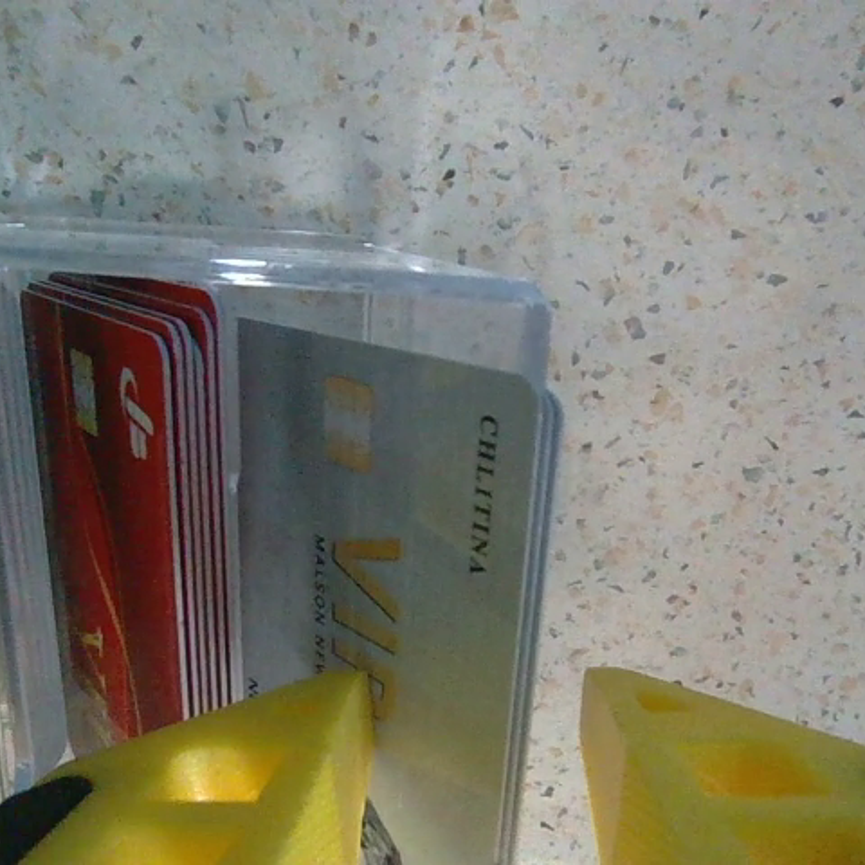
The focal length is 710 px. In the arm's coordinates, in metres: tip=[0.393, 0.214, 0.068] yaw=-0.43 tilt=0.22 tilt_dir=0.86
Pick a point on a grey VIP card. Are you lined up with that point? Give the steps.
Grey VIP card: at (391, 476)
Going straight down, the gripper lands at: (474, 701)
Error right in the picture ≈ -0.010 m
Error up in the picture ≈ 0.033 m
Picture right, in the arm's axes = (cos(yaw), sin(yaw)) = (cos(-0.43), sin(-0.43)) = (0.909, -0.417)
Picture up, in the arm's axes = (-sin(yaw), cos(yaw)) = (0.417, 0.909)
Move = error right × picture right + error up × picture up = -0.010 × (0.909, -0.417) + 0.033 × (0.417, 0.909) = (0.005, 0.034) m
Target = tip + move = (0.393, 0.214) + (0.005, 0.034) = (0.398, 0.248) m
Distance to move = √(0.005² + 0.034²) = 0.034 m
Lined up (within 0.02 m)? 0.034 ≥ 0.02, so no
